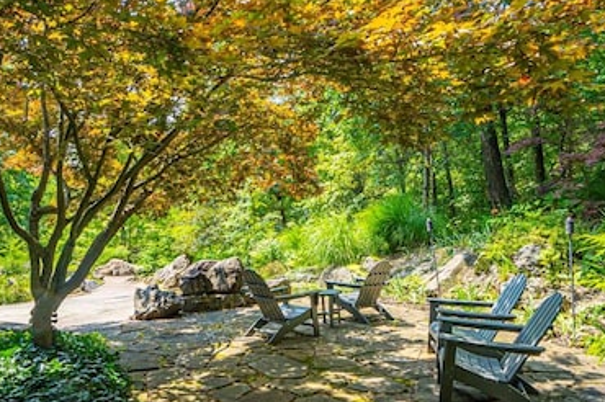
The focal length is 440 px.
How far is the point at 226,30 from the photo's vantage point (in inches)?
102

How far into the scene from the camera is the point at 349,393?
162 inches

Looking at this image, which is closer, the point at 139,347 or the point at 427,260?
the point at 139,347

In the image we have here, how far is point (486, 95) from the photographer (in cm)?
352

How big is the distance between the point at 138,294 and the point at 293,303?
9.36 feet

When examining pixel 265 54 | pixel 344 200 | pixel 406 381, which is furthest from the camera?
pixel 344 200

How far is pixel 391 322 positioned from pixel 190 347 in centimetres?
302

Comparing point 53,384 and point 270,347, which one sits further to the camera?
point 270,347

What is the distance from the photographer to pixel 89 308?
8.49 m

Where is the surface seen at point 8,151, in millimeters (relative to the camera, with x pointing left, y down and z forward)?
(3636, -617, 5019)

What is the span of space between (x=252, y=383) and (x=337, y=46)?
3246mm

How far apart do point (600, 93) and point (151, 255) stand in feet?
37.9

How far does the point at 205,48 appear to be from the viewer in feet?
8.68

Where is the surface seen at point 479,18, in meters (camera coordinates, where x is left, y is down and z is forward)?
(-1.12, -1.18, 2.96)

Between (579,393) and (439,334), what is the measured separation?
49.9 inches

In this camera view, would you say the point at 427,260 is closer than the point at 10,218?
No

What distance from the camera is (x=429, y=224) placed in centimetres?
711

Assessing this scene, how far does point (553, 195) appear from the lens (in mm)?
8315

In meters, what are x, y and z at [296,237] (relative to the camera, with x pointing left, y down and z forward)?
(0.21, 0.92, 11.30)

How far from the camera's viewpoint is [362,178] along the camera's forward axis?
529 inches

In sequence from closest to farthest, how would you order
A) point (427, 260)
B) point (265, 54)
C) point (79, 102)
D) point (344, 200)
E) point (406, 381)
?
point (265, 54) < point (79, 102) < point (406, 381) < point (427, 260) < point (344, 200)

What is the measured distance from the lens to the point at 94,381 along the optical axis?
347 cm

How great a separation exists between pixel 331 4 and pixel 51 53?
202 centimetres
